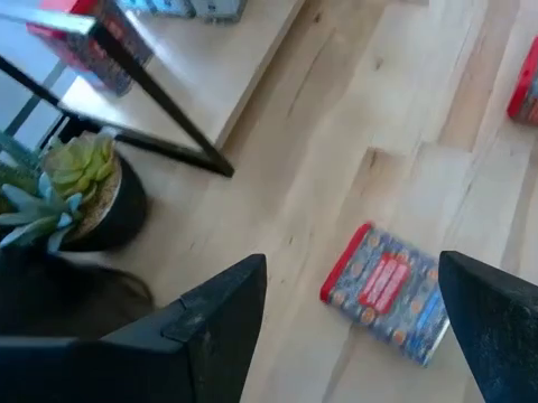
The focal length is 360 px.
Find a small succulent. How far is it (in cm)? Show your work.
Location: (80, 161)
Edges: (45, 169), (112, 169)
Size in pixels = 112 − 45 = 67 px
Real size ≈ 5.5 cm
Distance = focal length × real size / size in pixels = 360 × 5.5 / 67 = 29.6 cm
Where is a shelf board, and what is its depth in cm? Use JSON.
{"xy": [206, 66], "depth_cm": 35.1}
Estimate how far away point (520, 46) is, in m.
0.345
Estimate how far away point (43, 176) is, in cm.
26.9
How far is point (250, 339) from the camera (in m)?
0.090
